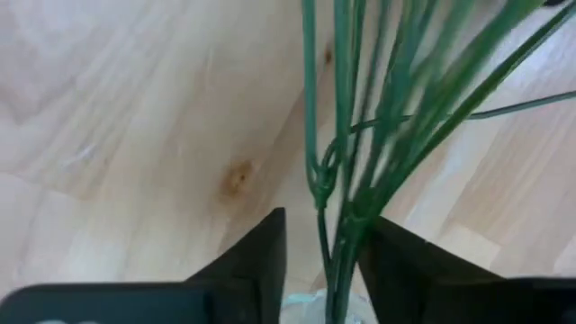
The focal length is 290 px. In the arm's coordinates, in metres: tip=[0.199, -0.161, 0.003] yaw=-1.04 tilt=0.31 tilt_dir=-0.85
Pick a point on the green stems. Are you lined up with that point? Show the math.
Green stems: pixel (346, 180)
Spot straight below the gripper: (308, 205)
Error right in the image: about 0.012 m
Error up in the image: about 0.013 m
Image right, in the arm's axes = (cos(yaw), sin(yaw)) = (cos(-1.04), sin(-1.04)) = (0.506, -0.862)
Image up, in the arm's axes = (-sin(yaw), cos(yaw)) = (0.862, 0.506)
Move = error right * image right + error up * image up = 0.012 * (0.506, -0.862) + 0.013 * (0.862, 0.506) = (0.017, -0.004) m
New position = tip + move = (0.199, -0.161) + (0.017, -0.004) = (0.216, -0.165) m
Length of the move = sqrt(0.017^2 + (-0.004)^2) = 0.017 m
Lined up (within 0.02 m)? 0.017 < 0.02, so yes
